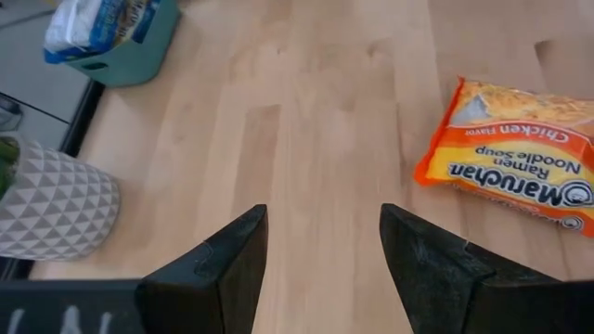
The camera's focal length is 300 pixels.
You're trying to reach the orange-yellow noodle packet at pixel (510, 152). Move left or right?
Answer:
right
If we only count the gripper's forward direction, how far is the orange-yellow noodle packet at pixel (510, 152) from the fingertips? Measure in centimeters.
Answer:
13.8 cm
